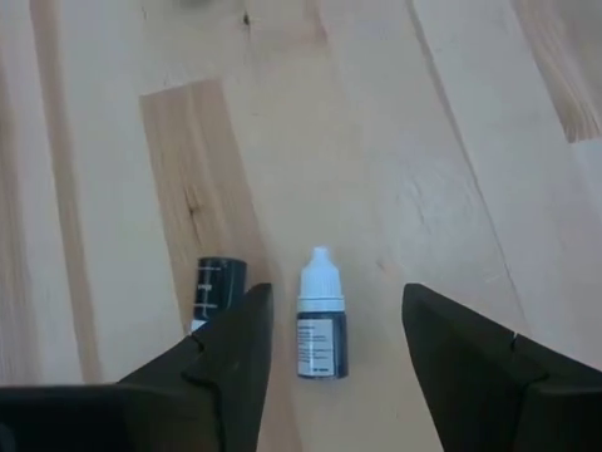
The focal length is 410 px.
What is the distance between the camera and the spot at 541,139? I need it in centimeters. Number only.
17.5

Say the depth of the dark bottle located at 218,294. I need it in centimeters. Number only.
15.1

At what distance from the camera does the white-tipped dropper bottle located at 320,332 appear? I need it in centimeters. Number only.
14.5

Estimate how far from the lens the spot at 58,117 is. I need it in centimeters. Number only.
18.5

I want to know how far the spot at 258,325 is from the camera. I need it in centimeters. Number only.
8.3

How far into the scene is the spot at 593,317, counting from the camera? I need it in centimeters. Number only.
16.0

